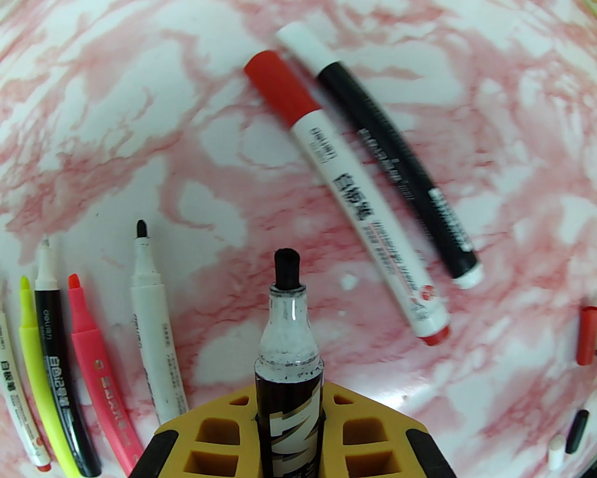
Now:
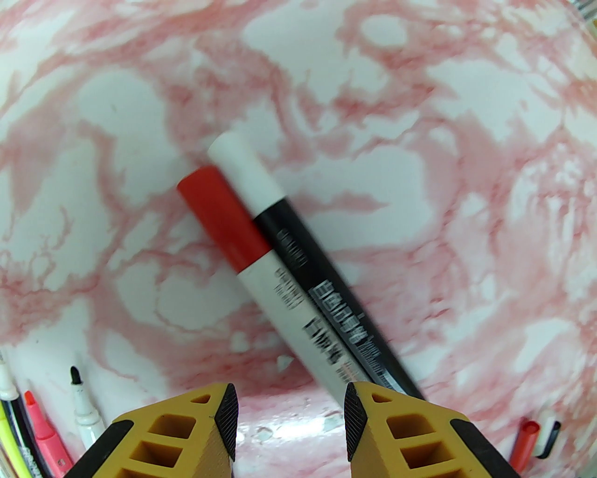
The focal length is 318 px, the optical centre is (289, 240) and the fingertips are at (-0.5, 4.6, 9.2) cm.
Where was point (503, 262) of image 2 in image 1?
[527, 134]
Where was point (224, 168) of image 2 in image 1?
[291, 43]
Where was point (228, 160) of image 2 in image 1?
[294, 38]
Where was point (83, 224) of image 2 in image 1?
[167, 95]
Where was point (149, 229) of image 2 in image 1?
[233, 90]
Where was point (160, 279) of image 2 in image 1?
[244, 126]
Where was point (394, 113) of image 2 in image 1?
[417, 22]
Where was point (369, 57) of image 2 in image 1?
out of view
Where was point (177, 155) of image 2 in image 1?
[255, 42]
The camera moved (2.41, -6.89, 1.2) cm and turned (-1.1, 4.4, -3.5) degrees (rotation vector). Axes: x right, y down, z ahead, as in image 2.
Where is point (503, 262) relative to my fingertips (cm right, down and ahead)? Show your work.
In image 1: (527, 134)
Lens distortion: too large to triangulate
Estimated depth ≈ 13.4 cm
Right of the camera ≈ 11.1 cm
Down from the camera ≈ 1.1 cm
From the fingertips = (right, down, depth) - fingertips = (11.1, 1.1, 13.4) - (-0.5, 4.6, 9.2) = (11.6, -3.5, 4.2) cm
Is that point where the fingertips would close? no
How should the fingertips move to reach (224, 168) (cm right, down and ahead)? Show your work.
In image 1: (291, 43)
Lens distortion: too large to triangulate
Estimated depth ≈ 10.9 cm
Right of the camera = (x - centre x) * depth / focal length = (224 - 289) * 10.9 / 318 = -2.2 cm
Down from the camera = (y - centre y) * depth / focal length = (168 - 240) * 10.9 / 318 = -2.5 cm
From the fingertips = (right, down, depth) - fingertips = (-2.2, -2.5, 10.9) - (-0.5, 4.6, 9.2) = (-1.7, -7.1, 1.7) cm
Is that point where the fingertips would close? no
